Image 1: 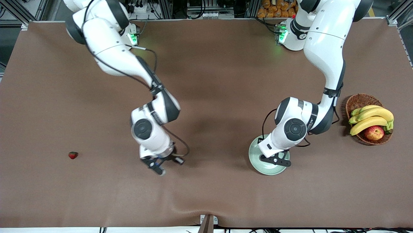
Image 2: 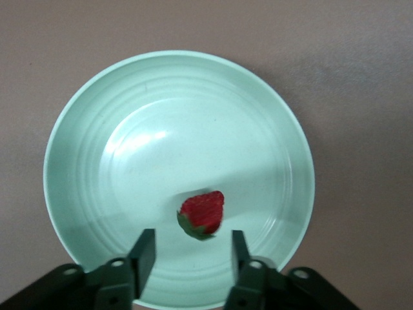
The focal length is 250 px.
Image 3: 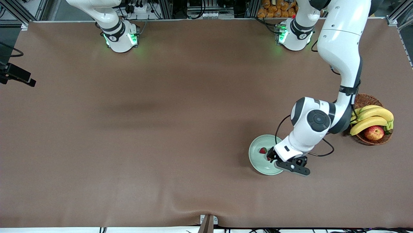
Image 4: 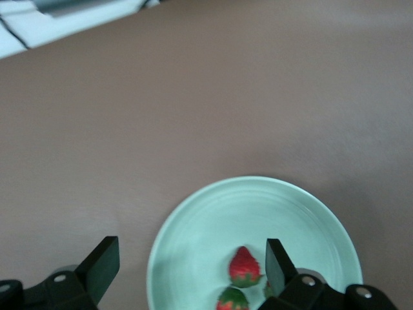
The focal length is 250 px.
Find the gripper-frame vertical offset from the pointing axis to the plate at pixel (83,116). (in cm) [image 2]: up 9.0
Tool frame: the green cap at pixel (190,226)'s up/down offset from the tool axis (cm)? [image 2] up 1.5
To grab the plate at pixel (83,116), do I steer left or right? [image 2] left
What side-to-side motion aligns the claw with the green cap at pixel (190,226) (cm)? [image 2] left 0.2
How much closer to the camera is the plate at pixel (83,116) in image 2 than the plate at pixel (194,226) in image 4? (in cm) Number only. 7.5
